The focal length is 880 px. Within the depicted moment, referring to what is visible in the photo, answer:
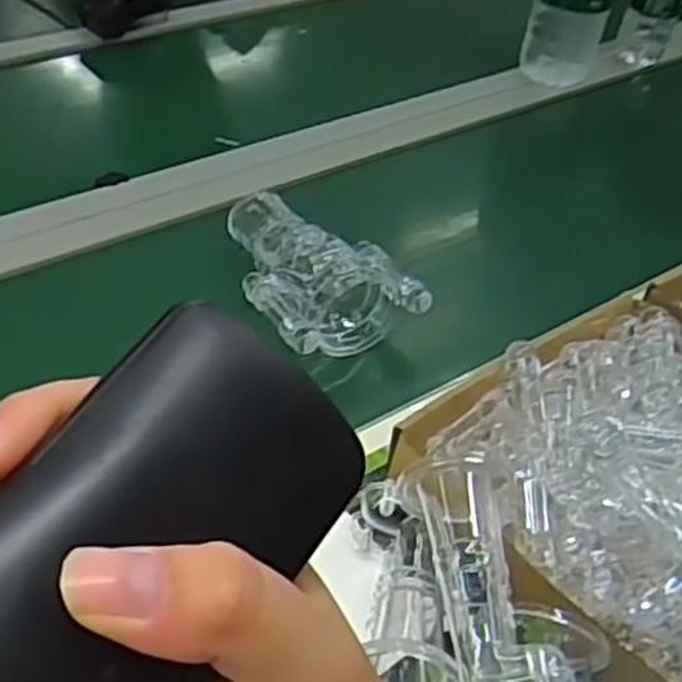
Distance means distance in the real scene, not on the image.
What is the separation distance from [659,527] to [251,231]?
0.42 m

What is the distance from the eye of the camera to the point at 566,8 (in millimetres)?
1111

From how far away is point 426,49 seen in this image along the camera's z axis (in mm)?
1680

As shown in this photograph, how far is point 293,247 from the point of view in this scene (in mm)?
743

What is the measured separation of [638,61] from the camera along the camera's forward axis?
127.7cm

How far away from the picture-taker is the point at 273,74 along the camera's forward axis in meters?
1.68

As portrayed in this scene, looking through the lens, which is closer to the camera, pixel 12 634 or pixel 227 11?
pixel 12 634

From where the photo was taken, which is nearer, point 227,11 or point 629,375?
point 629,375

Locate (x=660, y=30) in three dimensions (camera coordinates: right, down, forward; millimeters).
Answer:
(420, -409, 1218)

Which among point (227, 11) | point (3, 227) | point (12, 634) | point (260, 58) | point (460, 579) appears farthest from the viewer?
point (260, 58)

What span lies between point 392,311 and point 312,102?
1.06 meters

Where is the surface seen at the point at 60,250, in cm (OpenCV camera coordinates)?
(-24.9, -8.0, 77.0)

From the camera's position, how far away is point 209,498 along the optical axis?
0.16 metres

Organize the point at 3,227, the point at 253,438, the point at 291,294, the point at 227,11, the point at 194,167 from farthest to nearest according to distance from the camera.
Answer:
the point at 227,11 > the point at 194,167 > the point at 3,227 > the point at 291,294 > the point at 253,438

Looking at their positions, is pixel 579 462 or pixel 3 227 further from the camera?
pixel 3 227

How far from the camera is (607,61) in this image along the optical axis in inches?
50.43

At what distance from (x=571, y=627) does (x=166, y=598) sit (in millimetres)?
388

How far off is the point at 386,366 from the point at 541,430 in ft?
0.67

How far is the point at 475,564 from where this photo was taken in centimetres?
46.7

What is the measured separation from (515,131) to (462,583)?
32.28 inches

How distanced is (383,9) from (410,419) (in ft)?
3.93

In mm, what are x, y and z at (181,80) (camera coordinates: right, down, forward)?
(-292, -473, 1615)

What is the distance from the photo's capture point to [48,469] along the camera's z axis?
155 mm
